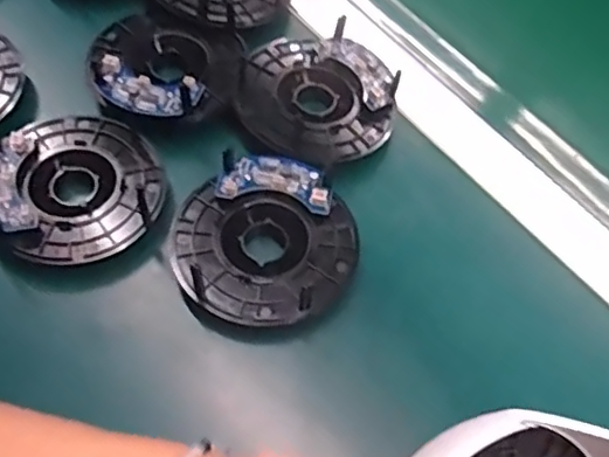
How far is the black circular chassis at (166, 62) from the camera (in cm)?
41.2
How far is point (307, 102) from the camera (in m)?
0.40
